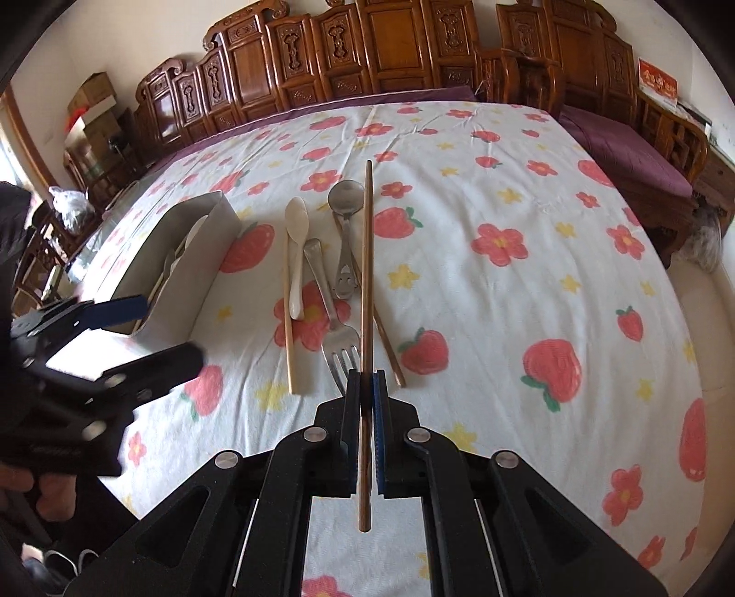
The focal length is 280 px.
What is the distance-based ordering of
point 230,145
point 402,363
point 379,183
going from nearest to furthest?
point 402,363, point 379,183, point 230,145

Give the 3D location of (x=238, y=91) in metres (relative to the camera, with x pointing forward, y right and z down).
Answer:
(1.006, -0.646, -1.108)

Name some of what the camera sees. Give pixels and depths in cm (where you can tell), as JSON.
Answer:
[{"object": "metal fork", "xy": [335, 326], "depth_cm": 21.2}, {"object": "pale chopstick", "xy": [289, 330], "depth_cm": 21.9}, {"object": "brown chopstick", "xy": [366, 275]}, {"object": "white spoon", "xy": [297, 216], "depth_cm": 28.3}, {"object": "metal spoon", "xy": [346, 201], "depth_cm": 29.2}]

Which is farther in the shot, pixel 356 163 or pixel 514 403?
pixel 356 163

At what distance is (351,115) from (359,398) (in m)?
0.603

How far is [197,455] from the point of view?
0.175 meters

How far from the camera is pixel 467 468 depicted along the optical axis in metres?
0.069

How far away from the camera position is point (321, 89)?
979 mm

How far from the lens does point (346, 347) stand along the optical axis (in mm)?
188

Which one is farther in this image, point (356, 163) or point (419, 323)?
point (356, 163)

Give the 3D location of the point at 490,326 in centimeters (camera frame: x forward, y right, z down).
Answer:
(19.3, 9.1, 1.2)

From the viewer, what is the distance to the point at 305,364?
205 mm

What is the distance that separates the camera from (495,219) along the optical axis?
0.827 feet

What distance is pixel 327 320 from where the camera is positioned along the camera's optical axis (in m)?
0.223

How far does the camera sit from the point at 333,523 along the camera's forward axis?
13.9 centimetres

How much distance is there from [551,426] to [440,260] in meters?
0.161

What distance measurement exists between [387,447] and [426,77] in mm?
1295

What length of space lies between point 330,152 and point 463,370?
385 millimetres
